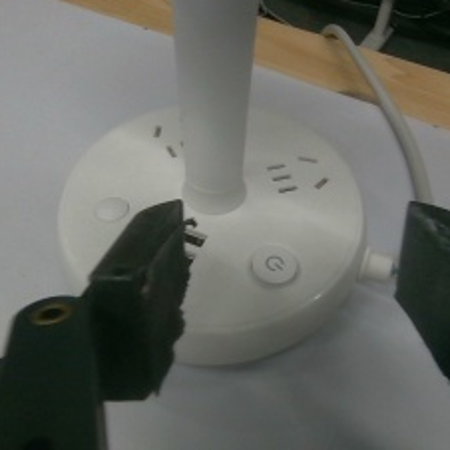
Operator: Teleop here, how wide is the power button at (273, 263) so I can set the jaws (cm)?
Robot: 1.5
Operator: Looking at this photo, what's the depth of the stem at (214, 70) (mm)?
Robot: 118
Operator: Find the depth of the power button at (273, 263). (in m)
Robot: 0.147
